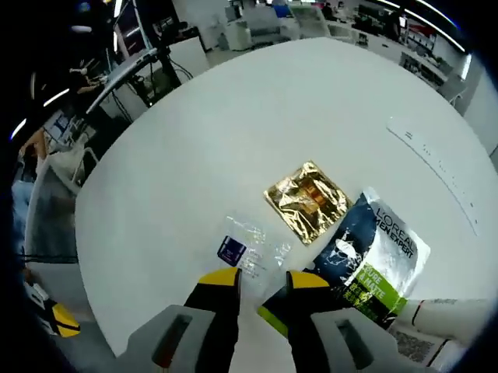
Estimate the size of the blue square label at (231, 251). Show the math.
Real size ≈ 2.2 cm
Edges: (220, 245), (241, 257)
Size in the image = sqrt((241 - 220)^2 + (257 - 245)^2) = 24 px
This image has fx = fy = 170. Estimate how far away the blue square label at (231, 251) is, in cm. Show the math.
Distance from the camera = focal length * real size / size in the image = 170 * 2.2 / 24 = 15.6 cm
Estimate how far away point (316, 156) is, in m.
0.17
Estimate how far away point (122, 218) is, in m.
0.17
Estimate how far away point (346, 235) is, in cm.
12.8
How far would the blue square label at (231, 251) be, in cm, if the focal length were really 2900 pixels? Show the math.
Distance from the camera = focal length * real size / size in the image = 2900 * 2.2 / 24 = 265.8 cm
